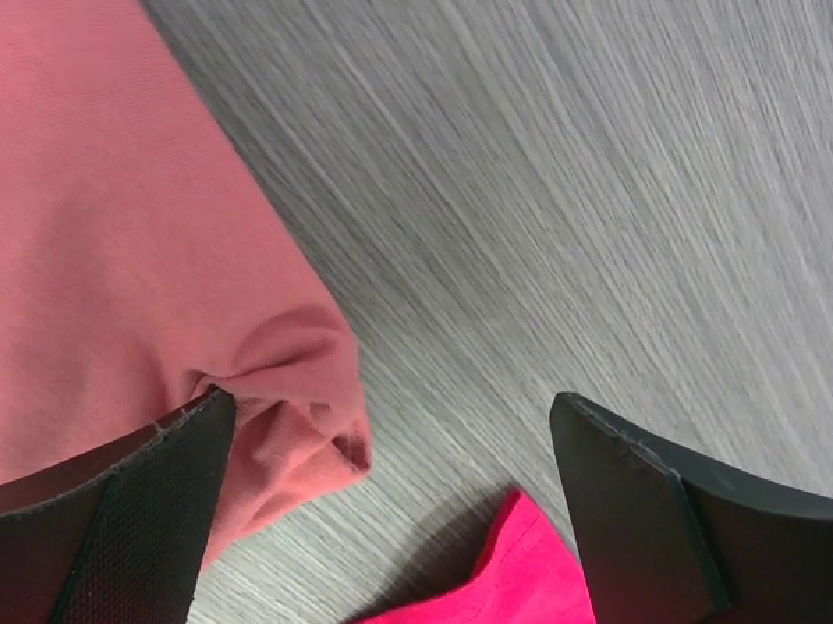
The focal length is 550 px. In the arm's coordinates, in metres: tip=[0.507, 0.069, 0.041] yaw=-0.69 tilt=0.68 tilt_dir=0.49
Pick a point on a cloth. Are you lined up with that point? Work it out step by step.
Cloth: pixel (134, 275)
Spot straight below the gripper: (373, 375)
Error right in the image ≈ -0.063 m
Error up in the image ≈ 0.036 m
Image right, in the arm's axes = (cos(yaw), sin(yaw)) = (cos(-0.69), sin(-0.69)) = (0.771, -0.637)
Image up, in the arm's axes = (-sin(yaw), cos(yaw)) = (0.637, 0.771)
Move = error right × image right + error up × image up = -0.063 × (0.771, -0.637) + 0.036 × (0.637, 0.771) = (-0.026, 0.068) m
New position = tip + move = (0.507, 0.069) + (-0.026, 0.068) = (0.481, 0.137) m
Distance to move = √((-0.026)² + 0.068²) = 0.073 m
Lined up (within 0.02 m)? 0.073 ≥ 0.02, so no
